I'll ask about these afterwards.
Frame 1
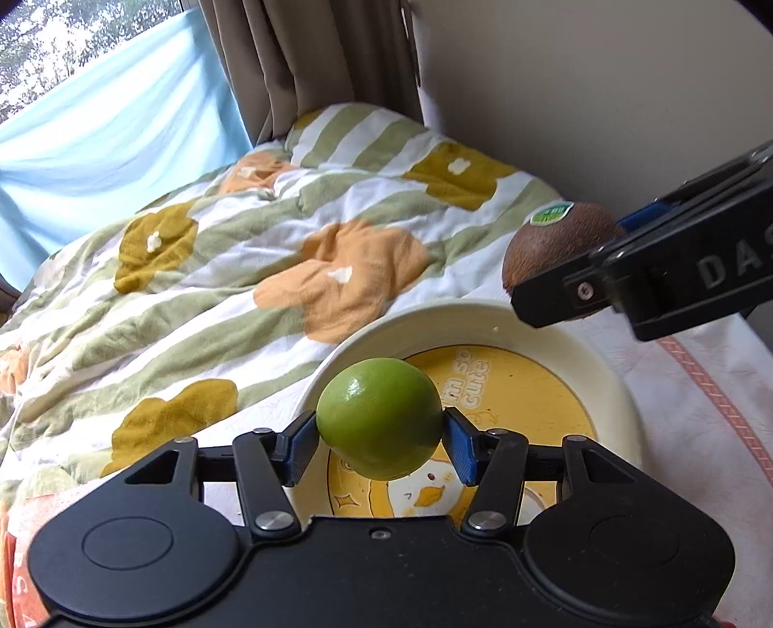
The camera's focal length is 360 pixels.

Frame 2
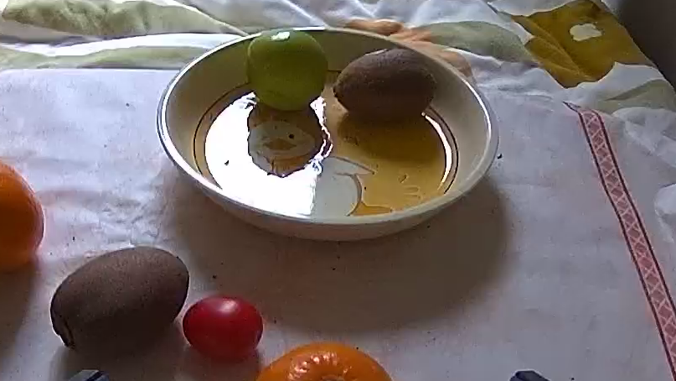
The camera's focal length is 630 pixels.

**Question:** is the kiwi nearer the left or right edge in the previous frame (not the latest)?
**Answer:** right

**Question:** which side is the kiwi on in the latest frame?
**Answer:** left

